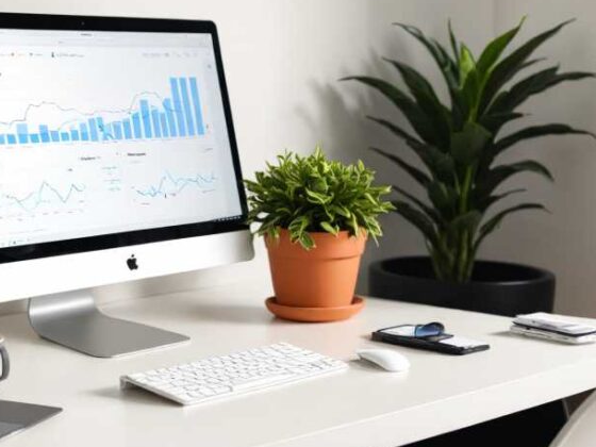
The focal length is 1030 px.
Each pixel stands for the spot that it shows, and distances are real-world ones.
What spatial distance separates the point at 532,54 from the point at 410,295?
0.84m

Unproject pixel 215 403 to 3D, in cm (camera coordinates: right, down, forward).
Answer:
(-10, 22, 127)

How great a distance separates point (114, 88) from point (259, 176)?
12.3 inches

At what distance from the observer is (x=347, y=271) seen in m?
1.81

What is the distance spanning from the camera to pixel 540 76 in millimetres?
2526

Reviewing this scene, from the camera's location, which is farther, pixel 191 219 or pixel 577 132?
pixel 577 132

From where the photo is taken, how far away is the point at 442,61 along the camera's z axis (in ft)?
8.52

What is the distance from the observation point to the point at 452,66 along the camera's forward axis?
255 centimetres

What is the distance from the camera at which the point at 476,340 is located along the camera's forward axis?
167 centimetres

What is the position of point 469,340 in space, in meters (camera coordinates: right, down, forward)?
(0.27, 0.18, 1.63)

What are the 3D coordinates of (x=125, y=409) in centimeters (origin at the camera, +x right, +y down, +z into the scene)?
(-21, 23, 124)

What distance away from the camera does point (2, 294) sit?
1.48 meters

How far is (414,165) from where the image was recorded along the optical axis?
109 inches

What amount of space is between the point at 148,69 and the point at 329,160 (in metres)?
0.81

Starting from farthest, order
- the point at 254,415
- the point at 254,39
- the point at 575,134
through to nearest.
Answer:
the point at 575,134 → the point at 254,39 → the point at 254,415

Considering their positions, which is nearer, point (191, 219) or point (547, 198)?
point (191, 219)

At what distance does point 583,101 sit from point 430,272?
1.97ft

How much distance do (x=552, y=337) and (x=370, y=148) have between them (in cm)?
95

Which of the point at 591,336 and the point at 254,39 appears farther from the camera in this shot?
the point at 254,39

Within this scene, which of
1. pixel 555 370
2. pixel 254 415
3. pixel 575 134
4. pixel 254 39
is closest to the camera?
pixel 254 415

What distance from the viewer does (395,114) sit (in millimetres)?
2698

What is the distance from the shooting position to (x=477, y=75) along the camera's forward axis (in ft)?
8.13

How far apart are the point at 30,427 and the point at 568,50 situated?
203 centimetres
